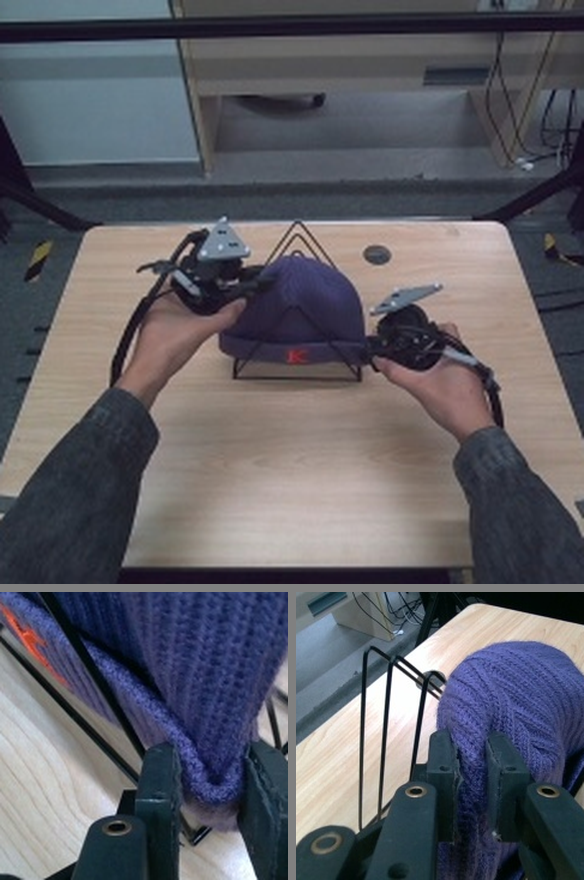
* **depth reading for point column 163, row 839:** 7.0 cm
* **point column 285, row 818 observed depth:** 6.7 cm
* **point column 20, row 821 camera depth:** 18.6 cm
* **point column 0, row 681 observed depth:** 22.9 cm
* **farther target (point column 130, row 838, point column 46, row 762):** Point column 46, row 762
